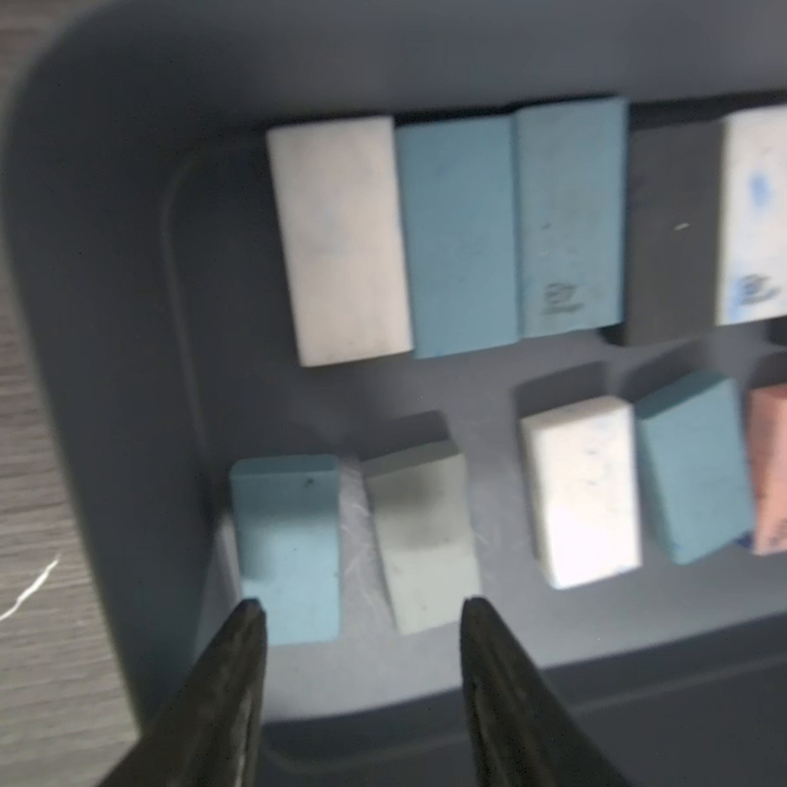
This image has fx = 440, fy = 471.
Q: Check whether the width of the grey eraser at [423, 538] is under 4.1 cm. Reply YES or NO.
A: YES.
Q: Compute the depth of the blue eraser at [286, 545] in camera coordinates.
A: 10.6 cm.
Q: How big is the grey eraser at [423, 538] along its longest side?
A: 4.6 cm.
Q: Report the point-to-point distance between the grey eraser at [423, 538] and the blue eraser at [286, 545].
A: 3.5 cm.
